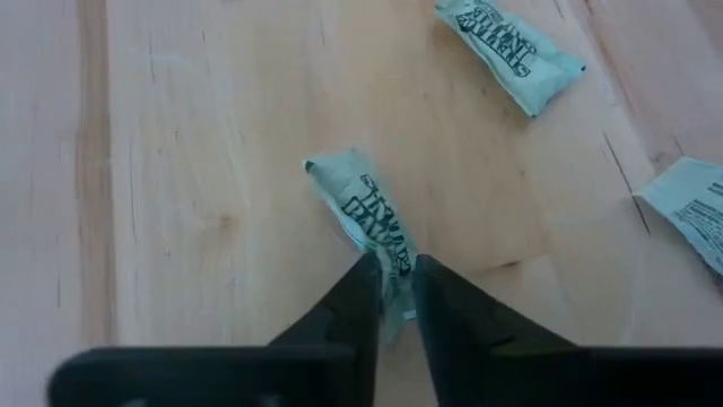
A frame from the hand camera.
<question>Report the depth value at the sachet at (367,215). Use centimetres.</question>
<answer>10.1</answer>
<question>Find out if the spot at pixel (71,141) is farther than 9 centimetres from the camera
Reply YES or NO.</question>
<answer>YES</answer>
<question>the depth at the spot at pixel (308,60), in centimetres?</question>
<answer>13.3</answer>
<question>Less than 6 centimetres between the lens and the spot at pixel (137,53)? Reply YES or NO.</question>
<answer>NO</answer>
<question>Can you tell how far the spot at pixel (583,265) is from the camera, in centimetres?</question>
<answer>11.2</answer>
